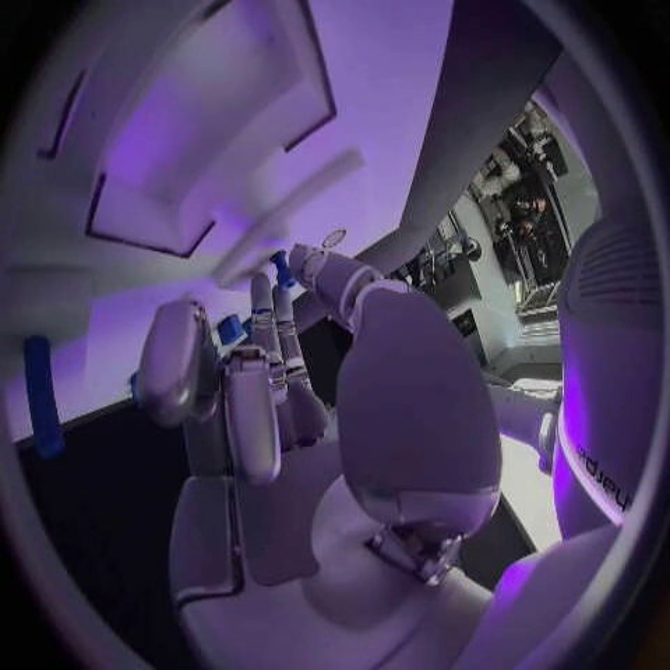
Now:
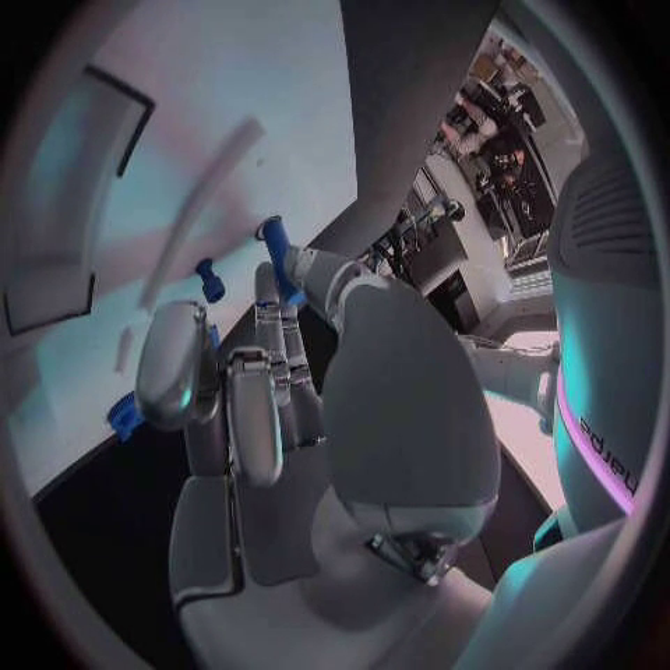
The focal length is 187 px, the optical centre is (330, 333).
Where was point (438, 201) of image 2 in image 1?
[458, 239]
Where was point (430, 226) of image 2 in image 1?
[448, 262]
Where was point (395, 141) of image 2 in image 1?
[437, 184]
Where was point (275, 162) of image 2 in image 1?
[356, 184]
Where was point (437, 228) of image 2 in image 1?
[454, 265]
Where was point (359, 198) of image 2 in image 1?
[399, 228]
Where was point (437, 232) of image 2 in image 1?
[454, 269]
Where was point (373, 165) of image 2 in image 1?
[416, 201]
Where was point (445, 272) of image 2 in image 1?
[458, 310]
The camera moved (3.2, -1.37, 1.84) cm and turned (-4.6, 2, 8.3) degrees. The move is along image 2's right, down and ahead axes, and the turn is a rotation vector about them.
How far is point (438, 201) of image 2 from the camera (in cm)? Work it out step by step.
Same point in image 1: (458, 239)
Lens distortion: too large to triangulate
Depth ≈ 109.4 cm
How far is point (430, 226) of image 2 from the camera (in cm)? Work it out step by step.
Same point in image 1: (448, 262)
Lens distortion: too large to triangulate
Depth ≈ 128.6 cm
